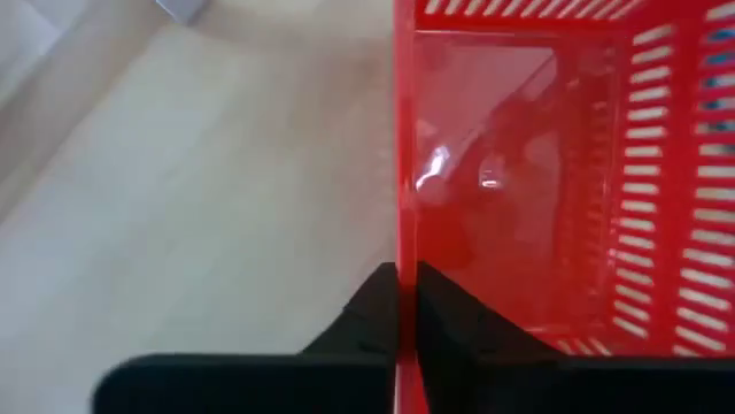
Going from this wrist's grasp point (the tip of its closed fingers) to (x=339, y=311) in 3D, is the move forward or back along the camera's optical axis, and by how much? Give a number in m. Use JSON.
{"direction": "forward", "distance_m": 0.040}

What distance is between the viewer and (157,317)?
0.143 m

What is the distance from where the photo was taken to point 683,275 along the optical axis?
0.132 m

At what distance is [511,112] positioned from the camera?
0.144 metres

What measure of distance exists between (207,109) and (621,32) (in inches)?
6.32

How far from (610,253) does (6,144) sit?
0.768ft

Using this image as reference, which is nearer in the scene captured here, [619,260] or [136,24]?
[136,24]

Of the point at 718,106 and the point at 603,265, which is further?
the point at 603,265

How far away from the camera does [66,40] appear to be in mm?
127

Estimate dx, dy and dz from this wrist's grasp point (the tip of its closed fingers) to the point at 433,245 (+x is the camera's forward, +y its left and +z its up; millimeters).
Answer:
(38, -15, 5)

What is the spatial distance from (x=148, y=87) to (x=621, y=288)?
0.201m

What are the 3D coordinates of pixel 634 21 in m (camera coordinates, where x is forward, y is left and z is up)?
(0.140, -0.100, 0.072)

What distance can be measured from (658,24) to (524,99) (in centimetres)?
5.3

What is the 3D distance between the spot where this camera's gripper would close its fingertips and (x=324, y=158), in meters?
0.057

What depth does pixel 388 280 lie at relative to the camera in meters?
0.091

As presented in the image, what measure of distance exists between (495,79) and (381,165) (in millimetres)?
54

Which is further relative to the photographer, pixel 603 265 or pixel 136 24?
pixel 603 265

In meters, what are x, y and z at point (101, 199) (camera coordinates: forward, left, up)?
(0.135, 0.099, 0.004)

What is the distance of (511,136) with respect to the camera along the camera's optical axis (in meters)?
0.145

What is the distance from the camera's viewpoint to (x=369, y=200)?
14.5 centimetres

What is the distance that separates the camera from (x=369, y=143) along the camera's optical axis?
14.2cm

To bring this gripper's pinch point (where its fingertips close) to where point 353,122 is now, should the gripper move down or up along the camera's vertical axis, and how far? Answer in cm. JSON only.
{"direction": "up", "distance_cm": 5.2}

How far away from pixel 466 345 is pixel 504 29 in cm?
12.3

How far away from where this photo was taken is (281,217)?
5.61 inches

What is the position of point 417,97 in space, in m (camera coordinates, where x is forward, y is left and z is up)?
(0.139, -0.017, 0.043)
